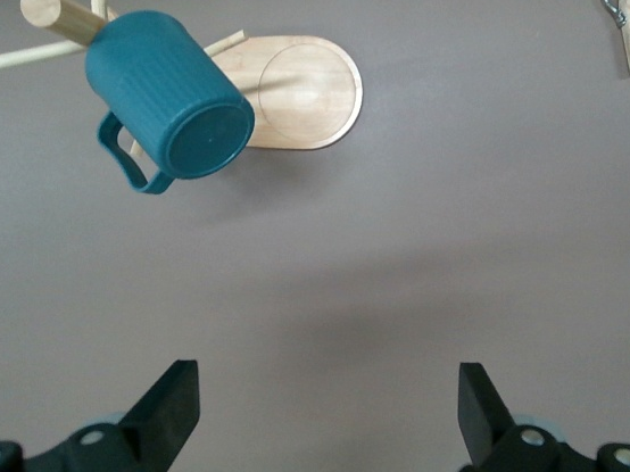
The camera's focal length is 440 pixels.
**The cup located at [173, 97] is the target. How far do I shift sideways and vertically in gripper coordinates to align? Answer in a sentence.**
It's 4.1 inches left and 4.7 inches up in the gripper's frame.

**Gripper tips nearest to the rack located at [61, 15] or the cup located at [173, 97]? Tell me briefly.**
The cup.

